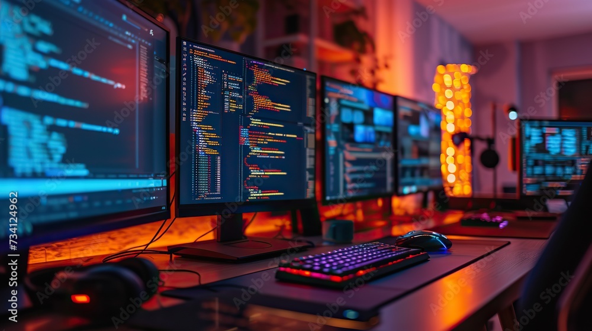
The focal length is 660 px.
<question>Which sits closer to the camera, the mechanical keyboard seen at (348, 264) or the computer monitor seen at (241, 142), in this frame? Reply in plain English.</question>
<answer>Looks like the mechanical keyboard.</answer>
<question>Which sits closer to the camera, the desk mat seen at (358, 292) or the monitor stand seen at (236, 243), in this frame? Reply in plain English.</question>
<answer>Looks like the desk mat.</answer>
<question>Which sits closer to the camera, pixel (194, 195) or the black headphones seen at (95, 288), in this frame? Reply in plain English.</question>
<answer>Looks like the black headphones seen at (95, 288).</answer>
